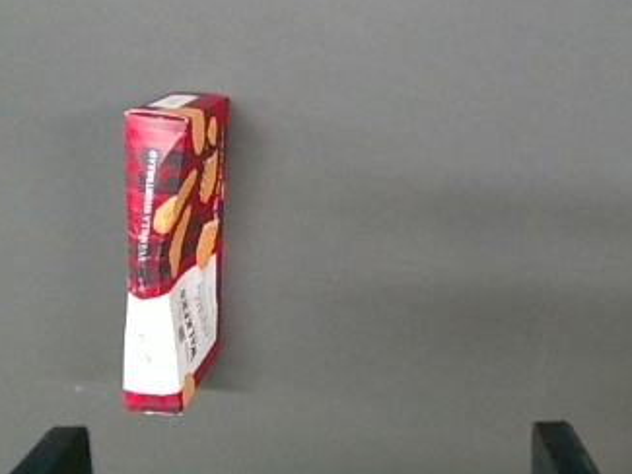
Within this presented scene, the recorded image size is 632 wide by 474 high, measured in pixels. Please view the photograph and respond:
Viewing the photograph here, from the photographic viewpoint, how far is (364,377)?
600 mm

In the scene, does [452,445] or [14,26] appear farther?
[452,445]

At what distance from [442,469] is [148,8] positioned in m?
0.424

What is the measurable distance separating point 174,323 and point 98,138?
153 mm

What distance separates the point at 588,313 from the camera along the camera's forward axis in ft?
1.871

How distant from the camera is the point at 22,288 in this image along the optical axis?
593mm

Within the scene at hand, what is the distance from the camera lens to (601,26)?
0.503 metres

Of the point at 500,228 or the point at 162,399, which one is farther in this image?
the point at 500,228

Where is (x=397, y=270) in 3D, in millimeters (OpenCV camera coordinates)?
(62, 25, 570)

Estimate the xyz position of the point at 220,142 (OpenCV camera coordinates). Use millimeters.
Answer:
(-65, -66, 526)

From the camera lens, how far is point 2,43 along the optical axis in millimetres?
536

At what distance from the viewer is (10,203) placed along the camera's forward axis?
57.2 centimetres

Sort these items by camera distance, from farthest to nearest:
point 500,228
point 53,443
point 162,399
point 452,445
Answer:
point 452,445 > point 500,228 > point 162,399 > point 53,443

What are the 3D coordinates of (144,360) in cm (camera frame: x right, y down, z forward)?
(-11.0, 7.9, 50.1)

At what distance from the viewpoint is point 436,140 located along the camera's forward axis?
0.536m

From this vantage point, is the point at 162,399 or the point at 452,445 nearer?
the point at 162,399

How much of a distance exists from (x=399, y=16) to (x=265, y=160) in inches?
5.53

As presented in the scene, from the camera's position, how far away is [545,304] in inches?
22.46

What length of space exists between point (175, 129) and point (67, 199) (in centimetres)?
15.9

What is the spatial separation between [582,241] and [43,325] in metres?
0.416

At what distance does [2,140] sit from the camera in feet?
1.828

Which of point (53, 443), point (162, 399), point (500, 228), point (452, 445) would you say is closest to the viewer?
point (53, 443)

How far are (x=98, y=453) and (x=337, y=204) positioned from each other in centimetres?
29.0
